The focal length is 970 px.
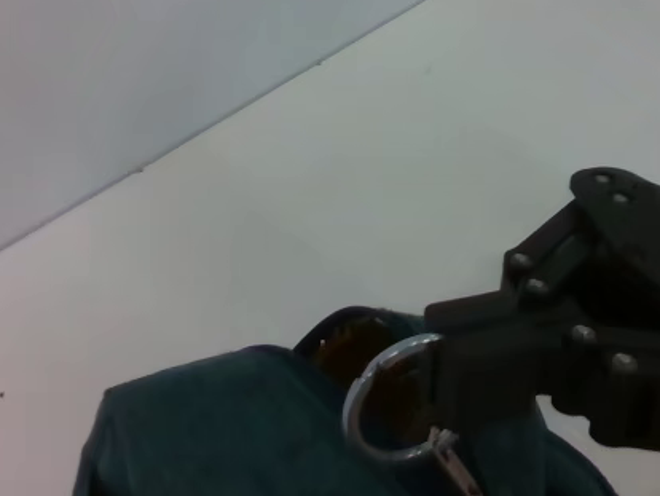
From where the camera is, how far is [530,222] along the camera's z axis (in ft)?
1.641

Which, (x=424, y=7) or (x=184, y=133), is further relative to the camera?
(x=424, y=7)

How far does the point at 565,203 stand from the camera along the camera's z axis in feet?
1.673

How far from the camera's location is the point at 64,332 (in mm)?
450

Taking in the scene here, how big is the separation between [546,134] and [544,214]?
0.199ft

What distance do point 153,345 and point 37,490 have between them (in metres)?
0.078

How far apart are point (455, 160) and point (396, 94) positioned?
5.9cm

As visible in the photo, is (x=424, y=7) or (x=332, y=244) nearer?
(x=332, y=244)

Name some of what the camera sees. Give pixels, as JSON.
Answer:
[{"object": "bag", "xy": [223, 488]}]

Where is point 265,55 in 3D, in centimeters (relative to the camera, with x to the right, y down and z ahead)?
(-3.5, -10.5, 52.6)

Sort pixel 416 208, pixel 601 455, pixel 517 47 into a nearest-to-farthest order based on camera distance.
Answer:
1. pixel 601 455
2. pixel 416 208
3. pixel 517 47

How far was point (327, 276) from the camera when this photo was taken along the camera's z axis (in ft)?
1.558

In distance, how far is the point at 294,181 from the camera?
51.2 cm

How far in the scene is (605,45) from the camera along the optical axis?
1.940 feet

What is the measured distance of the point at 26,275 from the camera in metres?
0.469

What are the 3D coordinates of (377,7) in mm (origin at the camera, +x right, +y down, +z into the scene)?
(28, -145, 576)

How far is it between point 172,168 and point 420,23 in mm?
189

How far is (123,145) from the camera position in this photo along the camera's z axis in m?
0.491
